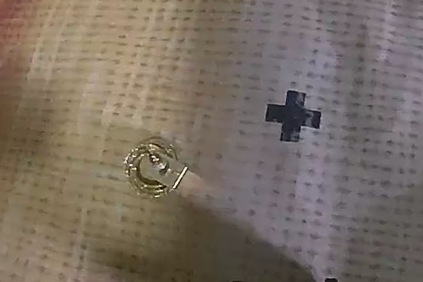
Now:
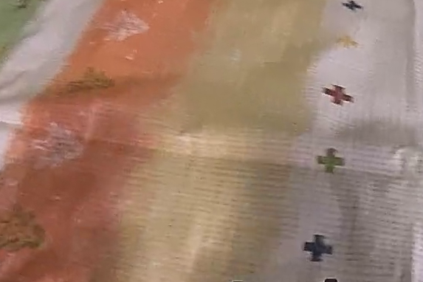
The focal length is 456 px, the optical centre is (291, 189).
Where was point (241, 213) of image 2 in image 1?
[161, 60]
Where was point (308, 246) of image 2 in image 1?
[276, 114]
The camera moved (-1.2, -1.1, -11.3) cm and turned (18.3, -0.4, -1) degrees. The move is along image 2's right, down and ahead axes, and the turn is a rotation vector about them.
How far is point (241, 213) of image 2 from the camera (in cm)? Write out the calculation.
Same point in image 1: (161, 60)
Lens distortion: too large to triangulate
Estimated depth ≈ 26.1 cm
